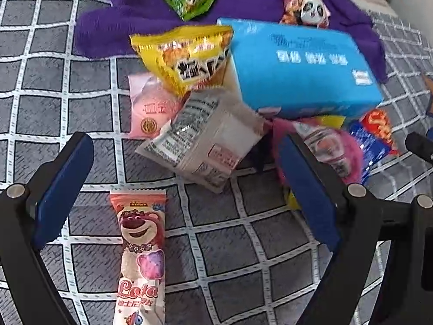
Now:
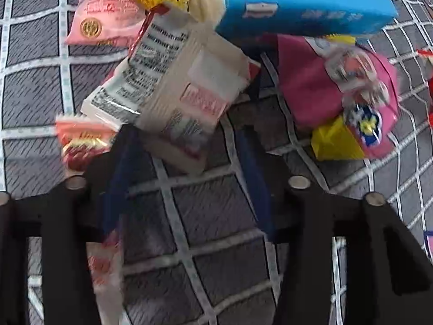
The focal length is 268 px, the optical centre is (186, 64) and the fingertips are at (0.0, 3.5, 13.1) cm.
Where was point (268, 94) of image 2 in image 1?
[269, 168]
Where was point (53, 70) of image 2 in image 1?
[108, 142]
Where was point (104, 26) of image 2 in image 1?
[158, 124]
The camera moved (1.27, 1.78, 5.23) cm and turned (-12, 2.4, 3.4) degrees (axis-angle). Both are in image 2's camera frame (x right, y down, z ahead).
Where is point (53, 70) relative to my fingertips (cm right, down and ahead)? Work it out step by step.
Match in image 1: (108, 142)
Lens distortion: too large to triangulate
Depth ≈ 13.8 cm
Right of the camera ≈ -7.5 cm
Down from the camera ≈ 0.3 cm
Offset = (right, down, depth) - fingertips = (-7.5, 0.3, 13.8) - (0.0, 3.5, 13.1) = (-7.5, -3.2, 0.7) cm
Would the fingertips close on that exact spot? no
